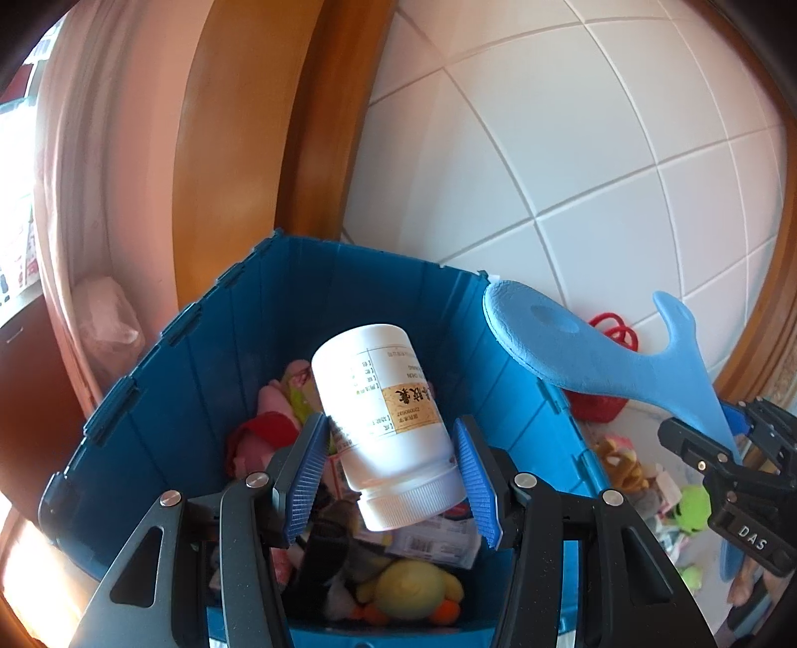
Query: How far off is the boomerang from whoever took this picture?
A. 4.9 centimeters
B. 7.3 centimeters
C. 10.9 centimeters
Result: C.
Query: How far off is the open blue bin from whoever took this picture?
A. 29.5 centimeters
B. 18.9 centimeters
Result: A.
Query: How far off is the yellow duck from whoever took this picture?
A. 12.2 centimeters
B. 3.6 centimeters
C. 6.7 centimeters
D. 22.4 centimeters
Result: D.
Query: How far off is the white pill bottle from whoever took this picture?
A. 10.5 centimeters
B. 4.8 centimeters
C. 22.9 centimeters
D. 49.8 centimeters
Result: A.
Query: What gripper opening do I need for the white pill bottle?
A. 17.4 centimeters
B. 8.2 centimeters
C. 3.9 centimeters
D. 1.8 centimeters
Result: C.
Query: Please give distance of the open blue bin at (209, 374) from the boomerang at (573, 359).
A. 20.5 centimeters
B. 33.3 centimeters
Result: B.
